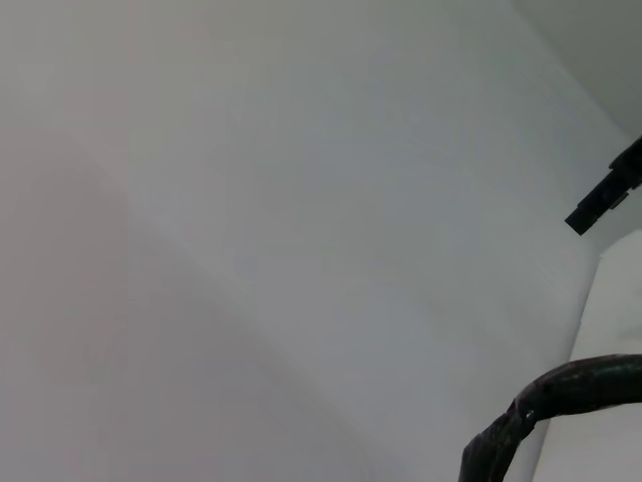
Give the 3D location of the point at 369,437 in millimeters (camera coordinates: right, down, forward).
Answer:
(36, 126, 398)

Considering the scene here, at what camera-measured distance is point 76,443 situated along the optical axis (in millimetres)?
311

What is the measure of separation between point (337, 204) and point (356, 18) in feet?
0.690

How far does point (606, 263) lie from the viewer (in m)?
0.634

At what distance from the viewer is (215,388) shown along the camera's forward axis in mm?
360

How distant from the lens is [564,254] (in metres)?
0.613

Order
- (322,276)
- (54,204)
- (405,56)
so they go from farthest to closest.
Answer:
1. (405,56)
2. (322,276)
3. (54,204)

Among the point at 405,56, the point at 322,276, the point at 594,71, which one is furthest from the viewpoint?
the point at 594,71

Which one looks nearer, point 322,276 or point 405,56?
point 322,276

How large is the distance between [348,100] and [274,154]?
10.8 centimetres

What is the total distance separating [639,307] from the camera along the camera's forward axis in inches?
20.59

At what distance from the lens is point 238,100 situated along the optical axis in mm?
462

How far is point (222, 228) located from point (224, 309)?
58 mm

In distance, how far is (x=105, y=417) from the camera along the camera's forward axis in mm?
324

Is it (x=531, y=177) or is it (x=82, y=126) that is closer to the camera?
(x=82, y=126)

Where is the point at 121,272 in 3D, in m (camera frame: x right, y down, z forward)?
(-0.113, 0.017, 0.362)

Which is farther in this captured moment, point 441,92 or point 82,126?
point 441,92

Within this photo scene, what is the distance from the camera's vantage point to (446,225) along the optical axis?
0.535m

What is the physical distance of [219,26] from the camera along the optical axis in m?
0.478

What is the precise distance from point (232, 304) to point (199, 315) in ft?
0.078

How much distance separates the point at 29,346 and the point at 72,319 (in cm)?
2.6

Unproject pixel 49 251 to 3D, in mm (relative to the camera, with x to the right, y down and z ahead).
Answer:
(-148, 4, 346)

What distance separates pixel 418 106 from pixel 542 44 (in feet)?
0.904
